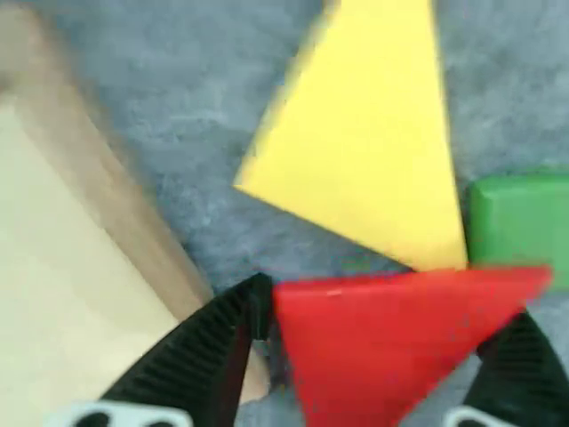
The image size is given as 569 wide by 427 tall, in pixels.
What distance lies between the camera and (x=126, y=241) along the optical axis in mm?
97

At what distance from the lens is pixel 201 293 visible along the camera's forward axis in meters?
0.109

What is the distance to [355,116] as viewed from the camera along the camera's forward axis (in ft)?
0.287

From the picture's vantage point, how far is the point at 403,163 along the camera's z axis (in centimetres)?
9.2

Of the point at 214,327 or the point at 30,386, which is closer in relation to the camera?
the point at 214,327

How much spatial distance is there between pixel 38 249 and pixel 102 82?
4.6 centimetres

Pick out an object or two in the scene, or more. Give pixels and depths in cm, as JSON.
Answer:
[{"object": "red triangle", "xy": [392, 343], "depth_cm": 10.9}, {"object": "yellow triangle", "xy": [364, 151], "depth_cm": 9.1}]

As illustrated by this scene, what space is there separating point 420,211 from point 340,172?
22mm

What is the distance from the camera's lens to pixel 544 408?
0.075 metres

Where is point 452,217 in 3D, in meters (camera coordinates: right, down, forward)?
(0.039, 0.001, 0.098)

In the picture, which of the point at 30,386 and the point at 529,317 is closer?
the point at 529,317

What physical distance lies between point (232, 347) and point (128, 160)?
0.168 feet

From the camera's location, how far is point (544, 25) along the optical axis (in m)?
0.088

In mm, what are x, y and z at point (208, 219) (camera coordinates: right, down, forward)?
(-23, 1, 106)

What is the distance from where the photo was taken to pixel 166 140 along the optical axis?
9.7 centimetres

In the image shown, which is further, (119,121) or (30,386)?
(30,386)

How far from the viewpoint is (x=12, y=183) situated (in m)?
0.095

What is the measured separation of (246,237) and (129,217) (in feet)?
0.097
